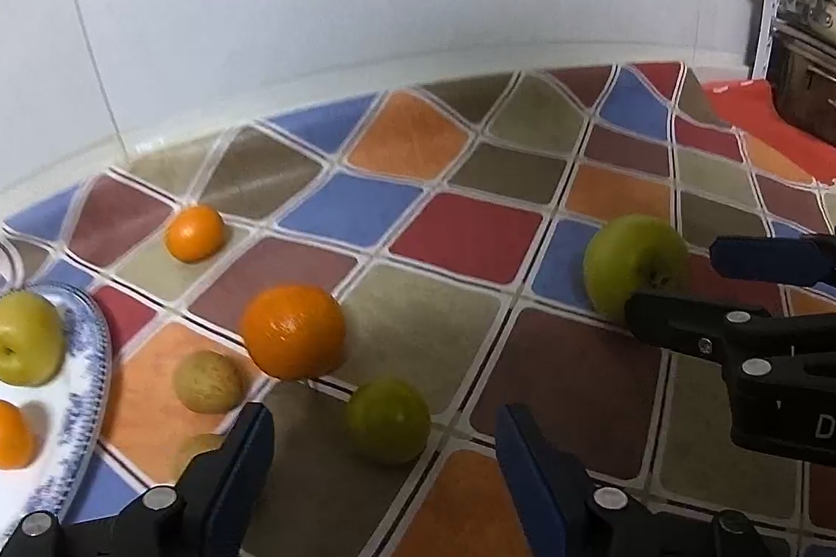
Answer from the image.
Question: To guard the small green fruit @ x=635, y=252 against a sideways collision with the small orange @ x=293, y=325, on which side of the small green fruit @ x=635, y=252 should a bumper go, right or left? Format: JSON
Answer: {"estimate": "left"}

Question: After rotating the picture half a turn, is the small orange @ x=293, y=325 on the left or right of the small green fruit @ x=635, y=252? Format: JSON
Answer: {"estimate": "right"}

